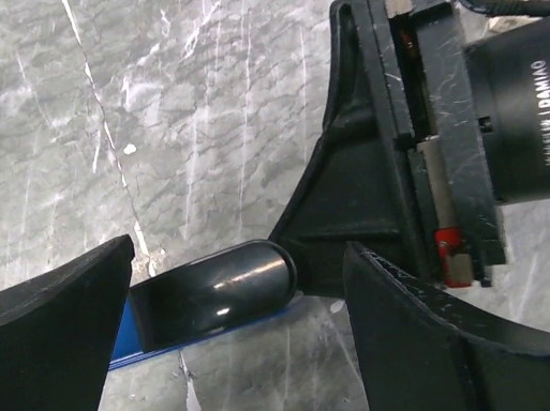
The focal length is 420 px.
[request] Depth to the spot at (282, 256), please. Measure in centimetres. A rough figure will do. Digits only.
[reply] 16
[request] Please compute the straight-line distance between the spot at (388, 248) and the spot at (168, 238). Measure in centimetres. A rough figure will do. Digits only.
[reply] 12
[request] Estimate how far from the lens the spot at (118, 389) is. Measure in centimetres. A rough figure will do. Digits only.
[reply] 20
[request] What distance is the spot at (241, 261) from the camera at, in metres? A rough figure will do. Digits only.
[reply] 0.16
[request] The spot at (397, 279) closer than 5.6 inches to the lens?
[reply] Yes
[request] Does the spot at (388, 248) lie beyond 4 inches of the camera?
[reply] Yes
